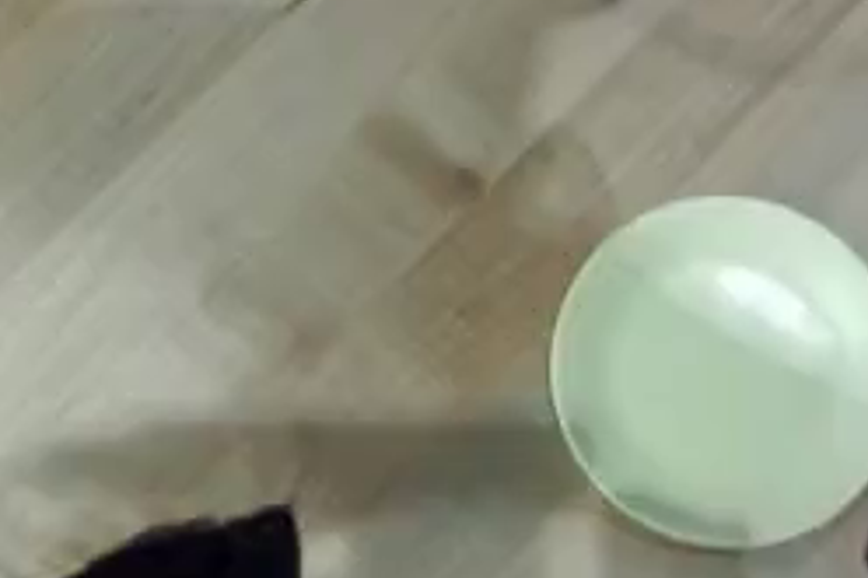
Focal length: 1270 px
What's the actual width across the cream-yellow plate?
Roughly 11.5 cm.
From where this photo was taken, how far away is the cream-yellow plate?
Roughly 41.6 cm.
